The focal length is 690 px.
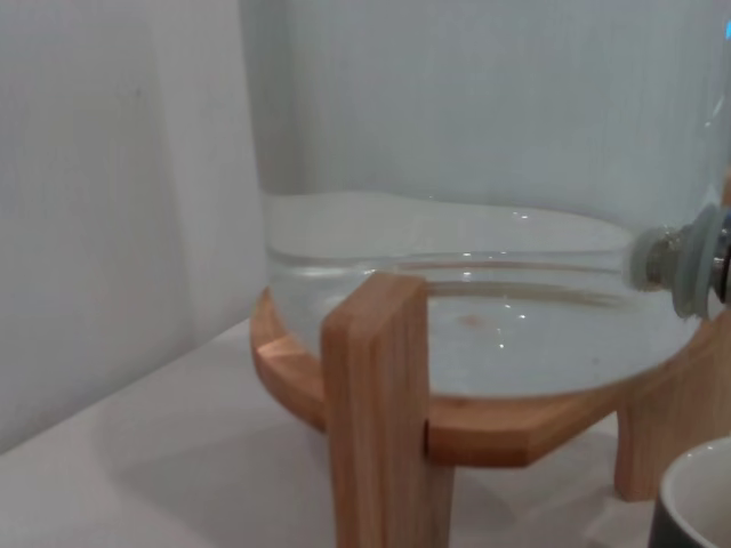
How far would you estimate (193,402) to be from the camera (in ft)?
1.25

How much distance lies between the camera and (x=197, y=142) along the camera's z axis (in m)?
0.42

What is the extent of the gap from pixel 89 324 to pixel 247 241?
0.12m

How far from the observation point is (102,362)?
39.9cm

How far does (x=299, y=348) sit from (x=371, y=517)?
6.9cm

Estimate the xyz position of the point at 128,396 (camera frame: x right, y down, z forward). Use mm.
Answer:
(-129, 67, 393)

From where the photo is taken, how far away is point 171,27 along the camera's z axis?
1.280 ft

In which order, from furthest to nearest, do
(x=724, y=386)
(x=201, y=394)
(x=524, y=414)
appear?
(x=201, y=394)
(x=724, y=386)
(x=524, y=414)

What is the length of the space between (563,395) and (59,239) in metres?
0.28

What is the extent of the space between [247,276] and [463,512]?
9.57 inches

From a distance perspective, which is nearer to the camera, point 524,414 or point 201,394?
point 524,414

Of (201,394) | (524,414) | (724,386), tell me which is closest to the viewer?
(524,414)

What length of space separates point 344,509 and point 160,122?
0.960 ft

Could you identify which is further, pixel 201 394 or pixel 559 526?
pixel 201 394

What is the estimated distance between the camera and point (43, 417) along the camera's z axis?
14.73 inches

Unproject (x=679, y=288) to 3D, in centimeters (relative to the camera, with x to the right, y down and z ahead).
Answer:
(8.8, 0.3, 19.3)

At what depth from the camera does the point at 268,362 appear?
0.22 meters

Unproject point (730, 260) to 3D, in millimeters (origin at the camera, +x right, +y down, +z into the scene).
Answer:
(101, -4, 190)

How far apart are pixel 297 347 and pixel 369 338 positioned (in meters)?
0.08

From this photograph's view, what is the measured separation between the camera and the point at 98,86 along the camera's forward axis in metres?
0.36

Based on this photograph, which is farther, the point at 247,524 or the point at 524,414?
the point at 247,524

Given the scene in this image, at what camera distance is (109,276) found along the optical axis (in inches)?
15.37

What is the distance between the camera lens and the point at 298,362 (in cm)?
21.4
